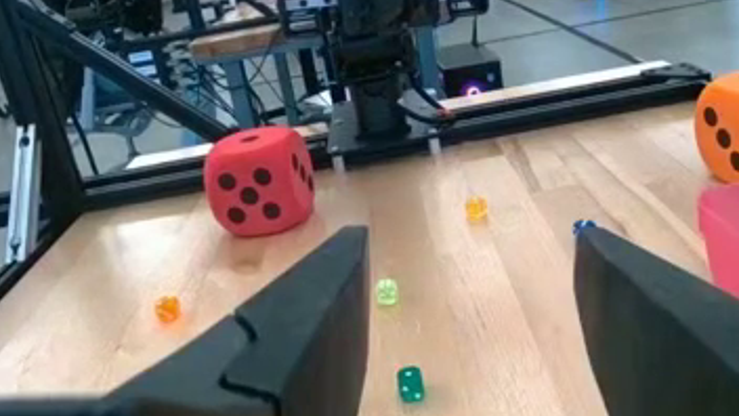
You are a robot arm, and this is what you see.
to get to the green die at 408,377, which way does the gripper go and how far on each axis
Report lengths in centimetres. No need to be exact.
=> 1 left, then 20 down, then 21 forward
